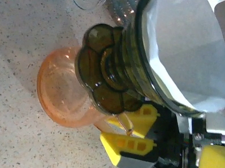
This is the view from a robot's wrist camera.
Looking down the gripper's axis, the fingertips are behind the smoky dripper at column 123, row 67 by 7.7 centimetres.
Relative to where the gripper currently aims, the smoky dripper at column 123, row 67 lies 2.4 centimetres right and 0.6 centimetres up.
For the TCP to aim directly at the white paper coffee filter at column 191, row 48, the required in-plane correction is 6.8 centimetres right and 2.2 centimetres up.
The along-axis distance from the fingertips to the white paper coffee filter at column 191, row 48 works out to 7.4 centimetres.
